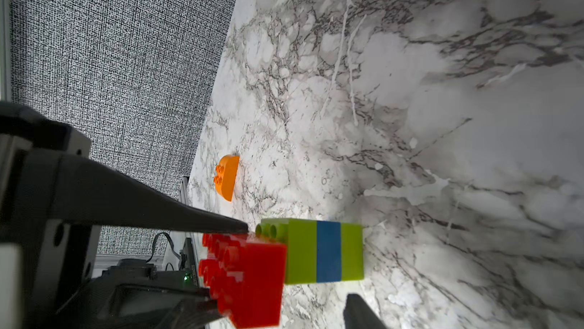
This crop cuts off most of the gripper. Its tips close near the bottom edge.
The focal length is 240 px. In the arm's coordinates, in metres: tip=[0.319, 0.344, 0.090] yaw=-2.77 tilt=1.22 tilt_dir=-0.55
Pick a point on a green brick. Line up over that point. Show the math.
Green brick: pixel (352, 231)
Where the gripper would land: (392, 304)
Offset right in the image ≈ -0.012 m
Offset up in the image ≈ 0.037 m
Image right, in the arm's axes = (cos(yaw), sin(yaw)) = (cos(-2.77), sin(-2.77)) = (-0.932, -0.363)
Image up, in the arm's axes = (-sin(yaw), cos(yaw)) = (0.363, -0.932)
Move = offset right * image right + offset up * image up = -0.012 * (-0.932, -0.363) + 0.037 * (0.363, -0.932) = (0.025, -0.030) m
Target = tip + move = (0.319, 0.344) + (0.025, -0.030) = (0.344, 0.314) m
Distance to move = sqrt(0.025^2 + (-0.030)^2) = 0.039 m
Lined up already (within 0.02 m)? 0.039 >= 0.02, so no
